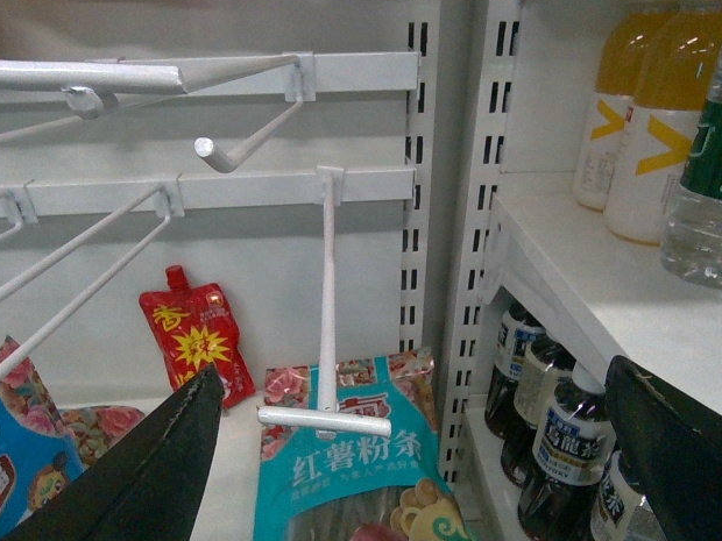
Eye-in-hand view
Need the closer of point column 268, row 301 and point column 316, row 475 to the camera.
point column 316, row 475
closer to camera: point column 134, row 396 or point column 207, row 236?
point column 207, row 236
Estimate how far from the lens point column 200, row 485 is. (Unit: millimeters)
~87mm
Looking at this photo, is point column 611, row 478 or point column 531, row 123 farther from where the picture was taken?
point column 531, row 123
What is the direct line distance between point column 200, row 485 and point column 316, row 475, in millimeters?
~368mm
